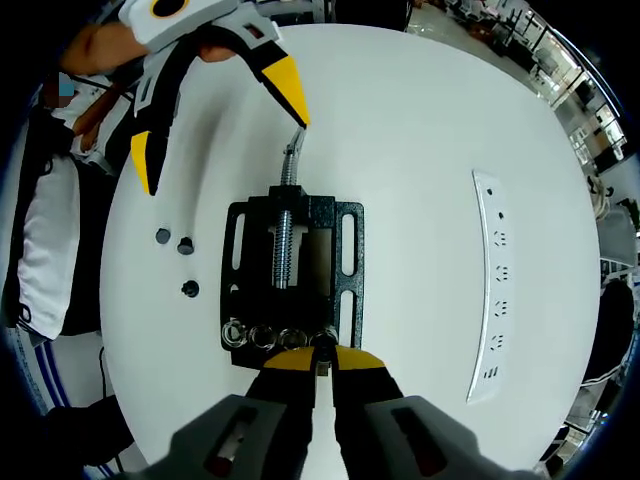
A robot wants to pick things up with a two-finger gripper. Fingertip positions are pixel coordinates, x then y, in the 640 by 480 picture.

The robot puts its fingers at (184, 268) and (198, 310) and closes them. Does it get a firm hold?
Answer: Yes

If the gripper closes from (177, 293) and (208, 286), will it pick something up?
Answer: Yes

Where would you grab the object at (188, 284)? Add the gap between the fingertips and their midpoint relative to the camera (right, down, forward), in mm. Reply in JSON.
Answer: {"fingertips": [[178, 282], [207, 295]], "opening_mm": 44, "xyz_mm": [-143, 46, 194]}

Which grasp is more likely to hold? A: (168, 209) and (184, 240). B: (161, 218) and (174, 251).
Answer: B

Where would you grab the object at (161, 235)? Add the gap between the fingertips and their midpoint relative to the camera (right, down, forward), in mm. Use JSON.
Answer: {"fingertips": [[158, 221], [172, 252]], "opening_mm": 53, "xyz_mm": [-194, -12, 204]}

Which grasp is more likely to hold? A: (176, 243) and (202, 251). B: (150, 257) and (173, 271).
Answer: A

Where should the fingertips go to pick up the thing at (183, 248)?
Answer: [[176, 260], [199, 234]]

